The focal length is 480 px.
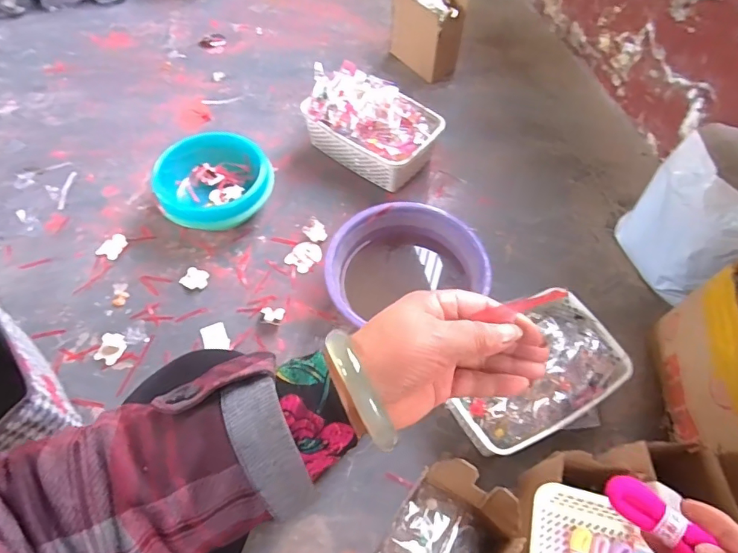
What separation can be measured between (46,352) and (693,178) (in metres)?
1.18

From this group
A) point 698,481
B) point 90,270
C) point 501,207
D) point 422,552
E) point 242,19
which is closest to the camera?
point 422,552

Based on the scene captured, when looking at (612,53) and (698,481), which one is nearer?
(698,481)

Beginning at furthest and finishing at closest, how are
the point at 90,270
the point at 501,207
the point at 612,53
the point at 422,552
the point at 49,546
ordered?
the point at 612,53 > the point at 501,207 > the point at 90,270 > the point at 422,552 > the point at 49,546

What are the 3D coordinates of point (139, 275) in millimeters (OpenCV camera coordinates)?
(-458, -2, 949)

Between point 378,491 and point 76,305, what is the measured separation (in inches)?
25.74

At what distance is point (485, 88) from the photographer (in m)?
1.28

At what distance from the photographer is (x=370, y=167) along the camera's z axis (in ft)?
3.48

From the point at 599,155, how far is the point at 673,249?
1.364 feet

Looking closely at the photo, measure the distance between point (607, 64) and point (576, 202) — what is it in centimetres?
47.5

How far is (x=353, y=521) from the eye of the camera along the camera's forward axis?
730 millimetres

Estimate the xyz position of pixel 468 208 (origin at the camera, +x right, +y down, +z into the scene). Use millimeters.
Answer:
(228, -156, 1086)

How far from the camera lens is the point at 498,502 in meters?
0.57

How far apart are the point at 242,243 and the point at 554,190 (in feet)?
2.34

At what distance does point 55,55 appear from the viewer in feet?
4.29

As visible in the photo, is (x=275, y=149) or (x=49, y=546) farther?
(x=275, y=149)

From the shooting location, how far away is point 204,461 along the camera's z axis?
0.807 feet

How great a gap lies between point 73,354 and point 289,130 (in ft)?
2.28

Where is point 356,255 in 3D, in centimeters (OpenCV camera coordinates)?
(-2.4, -4.2, 93.0)

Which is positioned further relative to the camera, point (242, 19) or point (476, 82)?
point (242, 19)

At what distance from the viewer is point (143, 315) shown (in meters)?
0.91

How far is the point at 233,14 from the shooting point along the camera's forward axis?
57.20 inches

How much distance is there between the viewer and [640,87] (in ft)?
3.92
